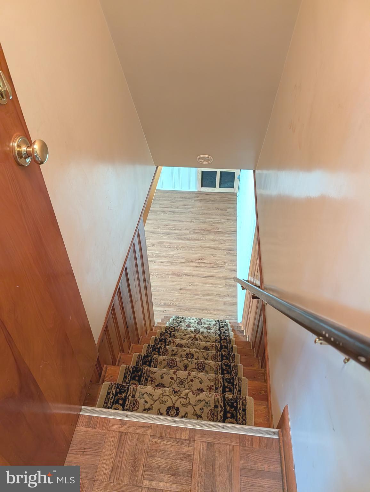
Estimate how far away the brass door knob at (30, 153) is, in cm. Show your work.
Edge pixels: (12, 151), (48, 151)
True size ≈ 8.3 cm
Apparent size = 48 − 12 = 36 px
Focal length ≈ 340 px
Distance = focal length × true size ÷ apparent size = 340 × 8.3 ÷ 36 = 78.4 cm
